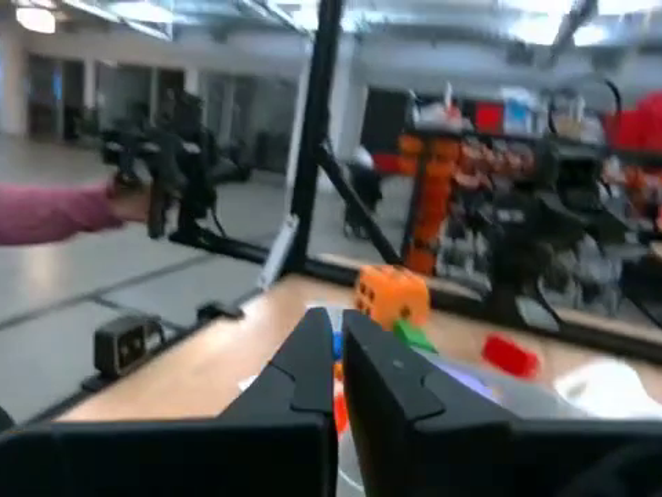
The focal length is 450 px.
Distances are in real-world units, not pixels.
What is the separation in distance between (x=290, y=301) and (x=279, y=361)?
61.4cm

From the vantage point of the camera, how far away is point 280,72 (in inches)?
186.92

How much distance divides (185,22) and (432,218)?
3672 mm

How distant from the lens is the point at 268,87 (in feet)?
15.782

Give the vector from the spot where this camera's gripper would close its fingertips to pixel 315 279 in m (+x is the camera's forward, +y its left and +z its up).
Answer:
(0.694, 0.033, -0.037)

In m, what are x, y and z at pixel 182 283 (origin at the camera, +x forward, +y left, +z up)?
(2.822, 0.967, -0.229)

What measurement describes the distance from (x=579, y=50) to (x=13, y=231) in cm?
482.4

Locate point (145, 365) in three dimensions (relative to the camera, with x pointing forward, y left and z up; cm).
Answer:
(44.0, 19.1, -12.0)

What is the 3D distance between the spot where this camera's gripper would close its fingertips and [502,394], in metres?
0.316

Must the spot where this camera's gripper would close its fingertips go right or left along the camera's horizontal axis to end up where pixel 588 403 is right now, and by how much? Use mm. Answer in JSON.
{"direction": "right", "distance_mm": 219}

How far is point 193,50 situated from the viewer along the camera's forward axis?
4683mm

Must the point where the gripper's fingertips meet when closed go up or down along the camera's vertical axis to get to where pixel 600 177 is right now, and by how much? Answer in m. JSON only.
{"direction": "up", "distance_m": 0.109}

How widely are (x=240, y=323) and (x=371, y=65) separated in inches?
172.25

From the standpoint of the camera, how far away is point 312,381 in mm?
69

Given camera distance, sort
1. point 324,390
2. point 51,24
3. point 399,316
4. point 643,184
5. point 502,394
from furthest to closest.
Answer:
point 51,24 > point 643,184 > point 399,316 > point 502,394 > point 324,390

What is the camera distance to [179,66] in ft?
15.550

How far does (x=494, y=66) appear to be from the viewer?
4340mm

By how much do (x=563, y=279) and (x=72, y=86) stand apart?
16.655 feet

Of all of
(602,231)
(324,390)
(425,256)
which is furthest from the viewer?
(425,256)

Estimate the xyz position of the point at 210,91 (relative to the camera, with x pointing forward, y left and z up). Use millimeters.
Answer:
(4809, 1337, 1721)

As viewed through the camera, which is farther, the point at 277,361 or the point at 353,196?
the point at 353,196

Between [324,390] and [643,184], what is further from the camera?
[643,184]

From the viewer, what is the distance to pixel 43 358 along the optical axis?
177.6 centimetres

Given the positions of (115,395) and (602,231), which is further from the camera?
(602,231)

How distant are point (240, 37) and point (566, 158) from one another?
4799mm

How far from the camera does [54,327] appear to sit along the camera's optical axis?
203.6 centimetres

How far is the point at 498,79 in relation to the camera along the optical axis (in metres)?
4.356
